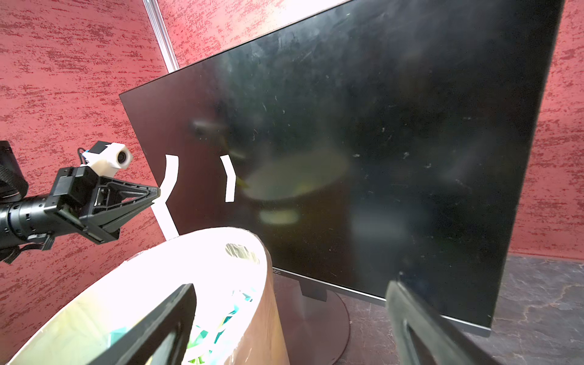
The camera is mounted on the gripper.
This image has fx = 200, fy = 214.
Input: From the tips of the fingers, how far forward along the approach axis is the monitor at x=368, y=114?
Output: 16.0 cm.
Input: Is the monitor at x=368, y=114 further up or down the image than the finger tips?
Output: Up.
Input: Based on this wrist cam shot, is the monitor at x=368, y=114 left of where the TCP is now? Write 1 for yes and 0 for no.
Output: 0
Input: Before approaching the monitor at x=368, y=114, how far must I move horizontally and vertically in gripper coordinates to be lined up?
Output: Right: 8.2 cm; up: 4.8 cm.
